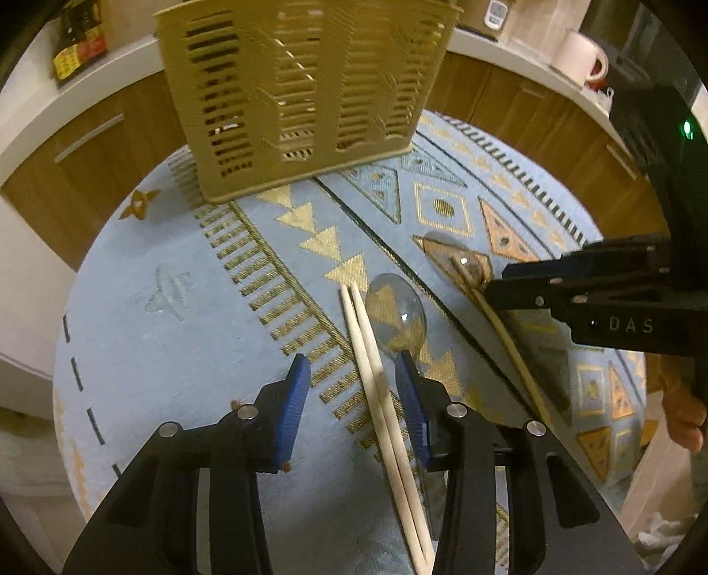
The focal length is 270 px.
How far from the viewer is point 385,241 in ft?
0.596

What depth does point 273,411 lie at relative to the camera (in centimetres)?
8.0

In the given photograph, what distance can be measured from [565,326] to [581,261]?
83 mm

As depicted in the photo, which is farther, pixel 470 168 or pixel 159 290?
pixel 470 168

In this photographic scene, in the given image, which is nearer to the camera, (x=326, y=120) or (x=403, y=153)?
(x=326, y=120)

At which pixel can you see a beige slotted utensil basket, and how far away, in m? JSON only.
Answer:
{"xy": [301, 89], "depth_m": 0.125}

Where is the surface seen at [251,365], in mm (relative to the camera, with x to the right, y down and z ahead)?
(-56, 39, 139)

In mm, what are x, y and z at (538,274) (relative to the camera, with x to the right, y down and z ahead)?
(111, -12, 136)

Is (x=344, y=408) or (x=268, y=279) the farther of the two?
(x=268, y=279)

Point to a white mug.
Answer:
[580, 58]

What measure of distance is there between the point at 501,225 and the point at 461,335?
0.114 meters

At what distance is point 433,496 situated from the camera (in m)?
0.119

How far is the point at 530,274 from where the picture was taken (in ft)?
0.466

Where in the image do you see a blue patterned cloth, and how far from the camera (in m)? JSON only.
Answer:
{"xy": [176, 274], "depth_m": 0.153}

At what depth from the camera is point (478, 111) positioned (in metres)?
0.525

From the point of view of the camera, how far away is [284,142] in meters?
0.159

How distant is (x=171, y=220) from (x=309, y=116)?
0.127 metres

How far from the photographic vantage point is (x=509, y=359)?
0.521 feet

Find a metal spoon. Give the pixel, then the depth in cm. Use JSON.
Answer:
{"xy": [395, 314], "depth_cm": 16.1}

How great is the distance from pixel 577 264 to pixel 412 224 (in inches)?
4.68

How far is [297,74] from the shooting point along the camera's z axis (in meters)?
0.115
